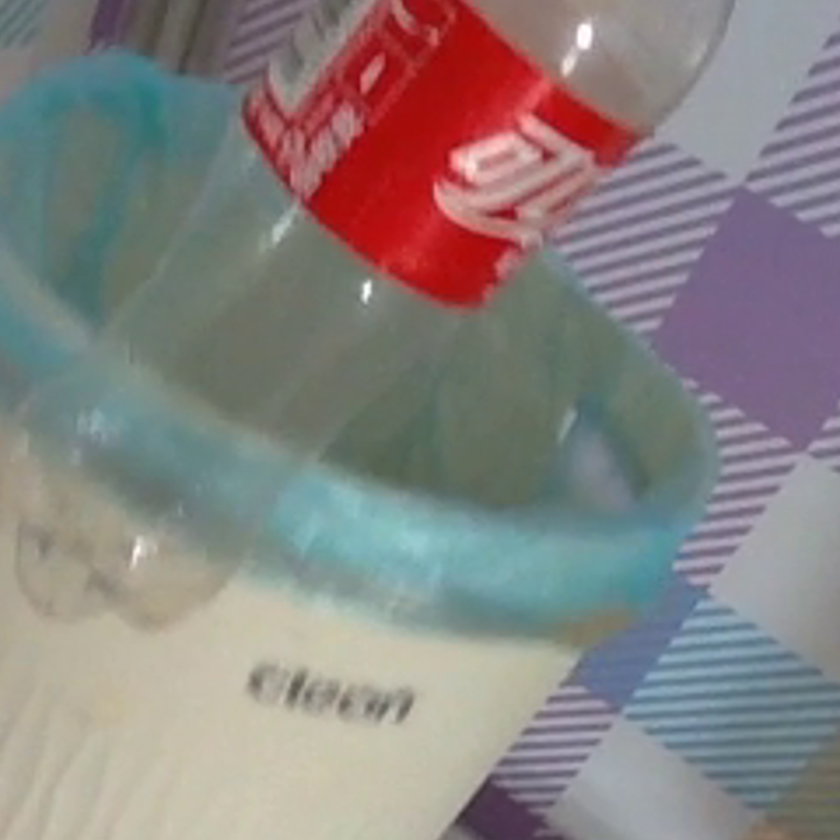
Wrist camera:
**Question:** how wide the red label at (x=425, y=106) is? I need it in inches. Answer in JSON.
**Answer:** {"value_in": 2.3}

**Question:** How much distance separates the camera from the red label at (x=425, y=106)? I need it in inches. Answer in JSON.
**Answer:** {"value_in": 9.2}

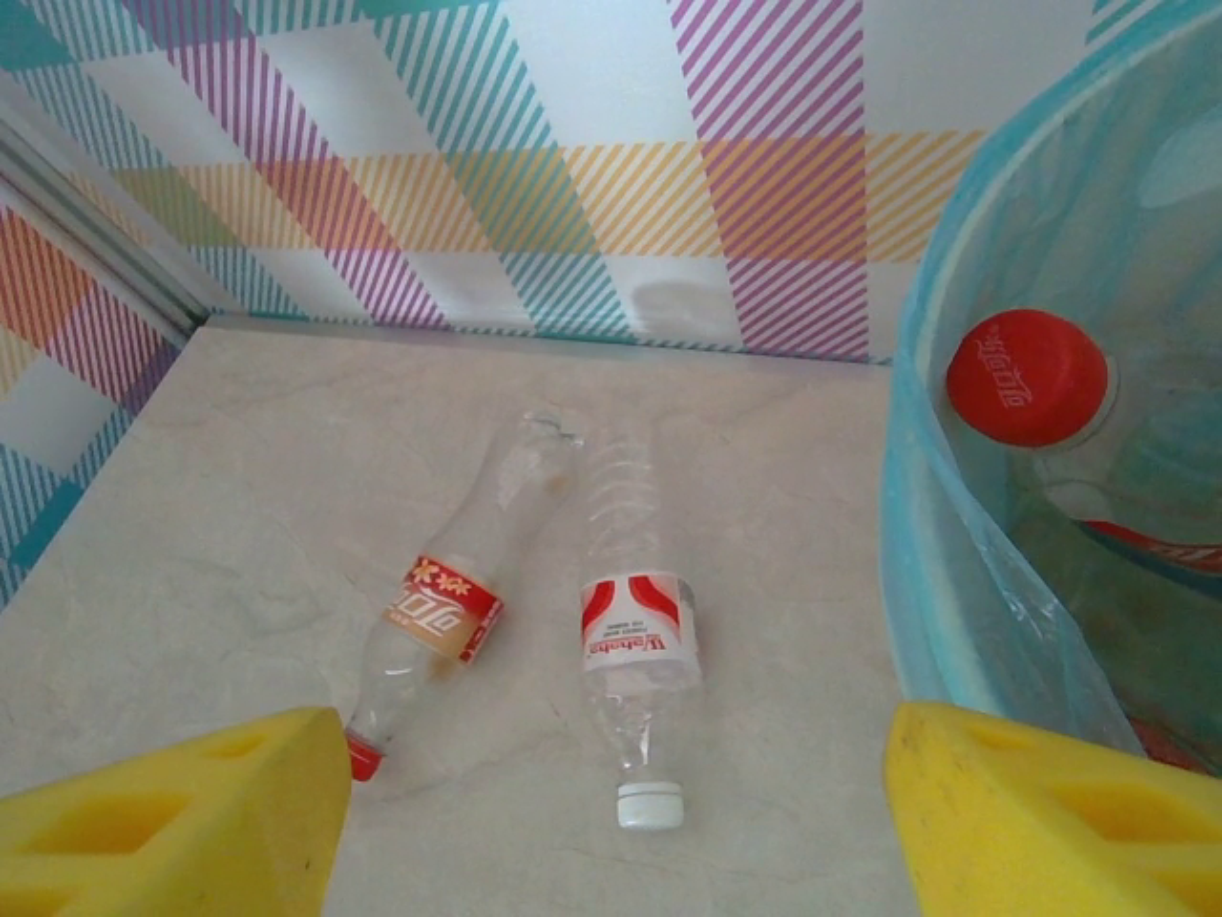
**Question:** how wide the white-capped bottle at (x=640, y=640) is? I need it in inches. Answer in JSON.
**Answer:** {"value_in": 2.2}

**Question:** How much distance separates the camera from the red-capped bottle at (x=1026, y=377)? I need it in inches. Answer in JSON.
**Answer:** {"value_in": 6.4}

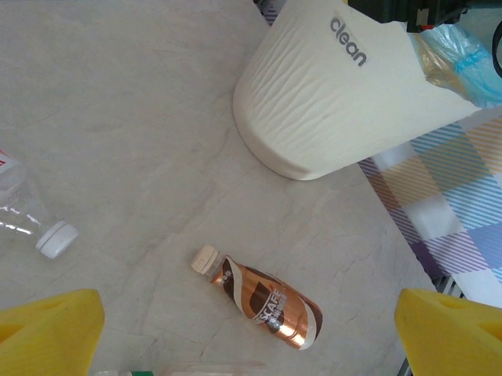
**Question:** how wide the brown bottle at (x=263, y=301) is? I need it in inches. Answer in JSON.
**Answer:** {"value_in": 2.1}

**Question:** How much distance separates the camera from the brown bottle at (x=263, y=301)? I need it in inches. Answer in JSON.
**Answer:** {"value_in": 13.3}

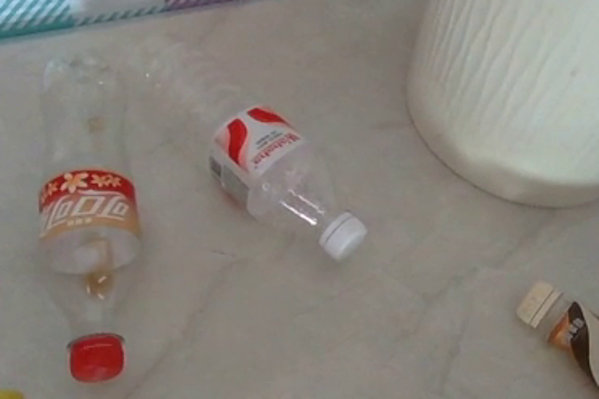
**Question:** How much distance separates the camera from the bin at (x=580, y=71)? I need it in inches. Answer in JSON.
**Answer:** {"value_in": 15.3}

